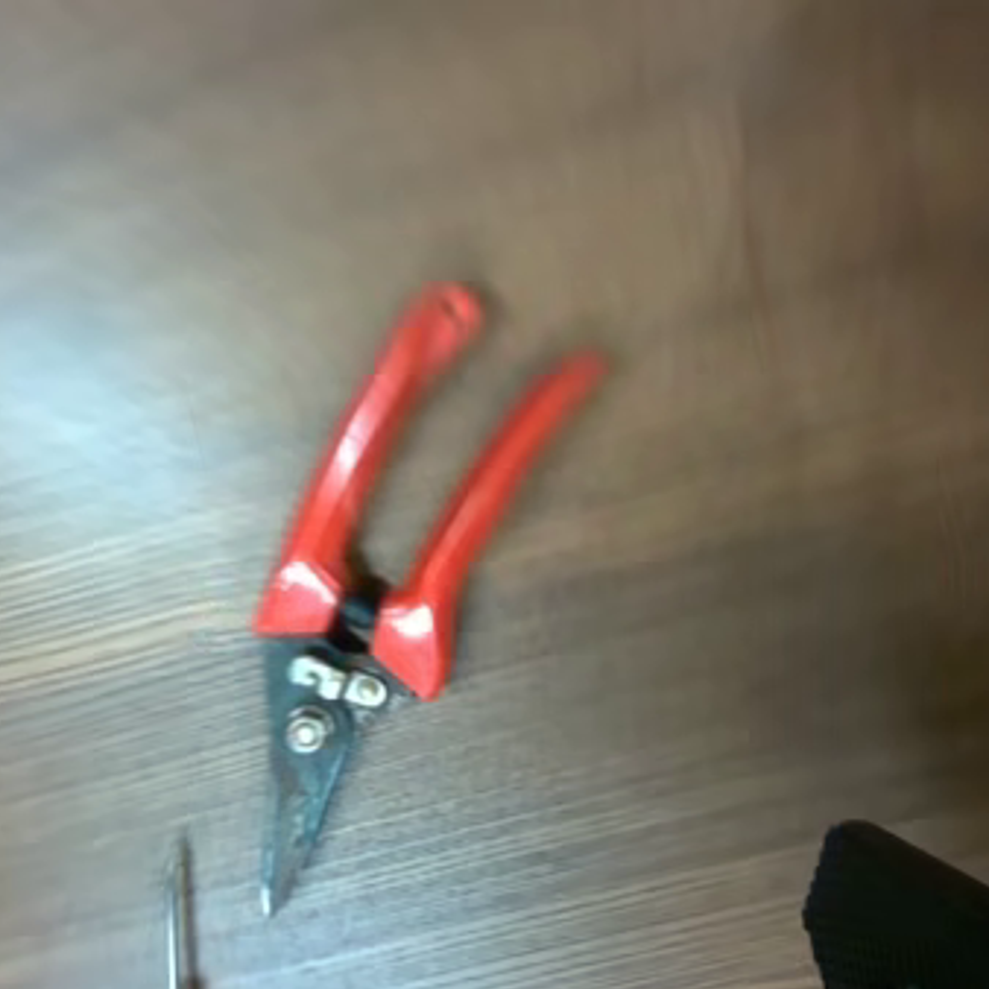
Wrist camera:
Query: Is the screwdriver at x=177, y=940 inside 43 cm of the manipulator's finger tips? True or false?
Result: true
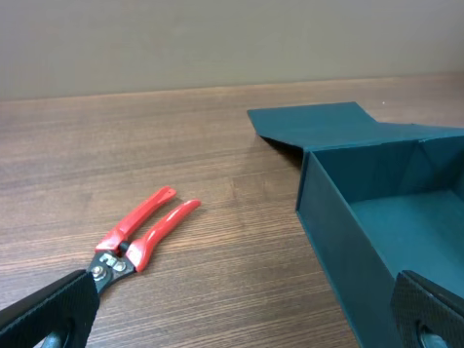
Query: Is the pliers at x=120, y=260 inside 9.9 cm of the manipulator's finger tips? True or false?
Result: false
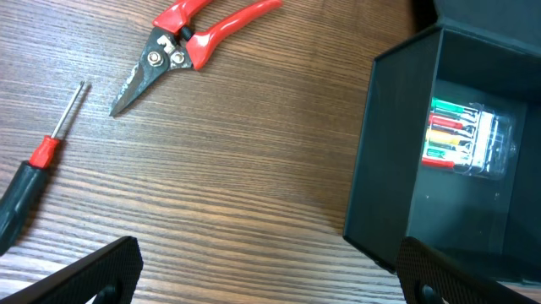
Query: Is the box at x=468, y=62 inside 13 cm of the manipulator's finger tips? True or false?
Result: false
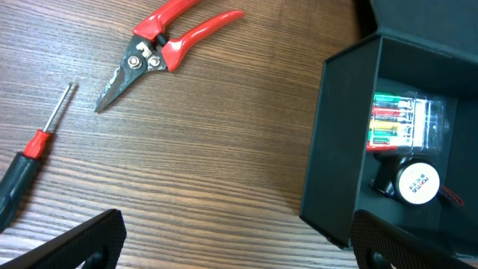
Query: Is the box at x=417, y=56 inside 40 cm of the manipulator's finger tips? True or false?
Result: true
